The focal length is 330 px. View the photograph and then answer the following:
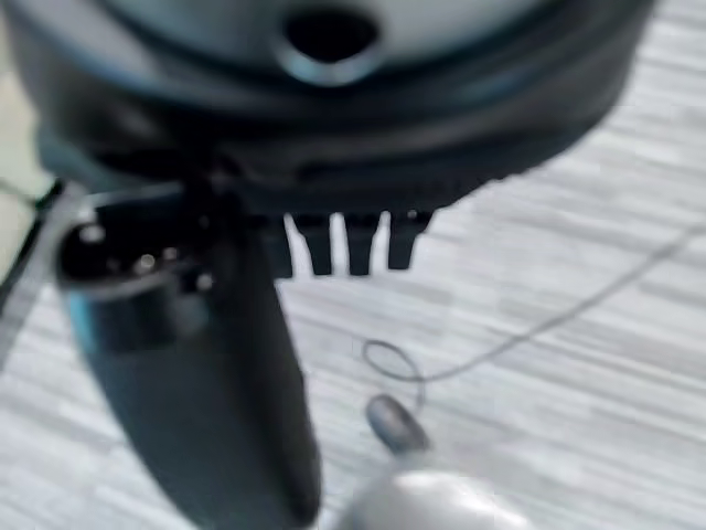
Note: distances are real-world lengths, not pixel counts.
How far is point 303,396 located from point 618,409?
2.401 ft

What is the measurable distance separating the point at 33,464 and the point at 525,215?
3.911ft

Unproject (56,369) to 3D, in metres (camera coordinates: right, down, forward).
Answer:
(-0.678, 0.213, 0.764)

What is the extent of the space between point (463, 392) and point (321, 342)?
0.290m

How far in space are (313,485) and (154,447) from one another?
42 mm

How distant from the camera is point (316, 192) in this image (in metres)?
0.066

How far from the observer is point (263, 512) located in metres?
0.079

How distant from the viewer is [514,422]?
602mm

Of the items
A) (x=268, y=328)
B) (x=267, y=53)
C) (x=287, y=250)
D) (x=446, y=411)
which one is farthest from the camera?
(x=446, y=411)

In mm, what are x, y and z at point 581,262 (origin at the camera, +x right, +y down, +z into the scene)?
(461, -29, 670)

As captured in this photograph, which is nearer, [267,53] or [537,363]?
[267,53]

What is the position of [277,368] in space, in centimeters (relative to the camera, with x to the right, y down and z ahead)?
(-1.6, 1.9, 6.9)

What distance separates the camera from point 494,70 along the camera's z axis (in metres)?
0.047

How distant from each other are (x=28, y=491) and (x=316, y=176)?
1.055 metres

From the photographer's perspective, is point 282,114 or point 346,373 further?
point 346,373

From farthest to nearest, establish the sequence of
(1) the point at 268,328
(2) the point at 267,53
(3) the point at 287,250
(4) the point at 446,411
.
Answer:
(4) the point at 446,411, (3) the point at 287,250, (1) the point at 268,328, (2) the point at 267,53

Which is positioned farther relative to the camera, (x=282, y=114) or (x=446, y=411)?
(x=446, y=411)

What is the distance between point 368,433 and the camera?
62.3 centimetres

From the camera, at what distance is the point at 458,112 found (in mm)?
51

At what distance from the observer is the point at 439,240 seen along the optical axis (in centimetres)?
71.5

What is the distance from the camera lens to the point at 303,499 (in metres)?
0.084

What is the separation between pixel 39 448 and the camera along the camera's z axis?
724mm

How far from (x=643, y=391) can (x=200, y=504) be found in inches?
30.56
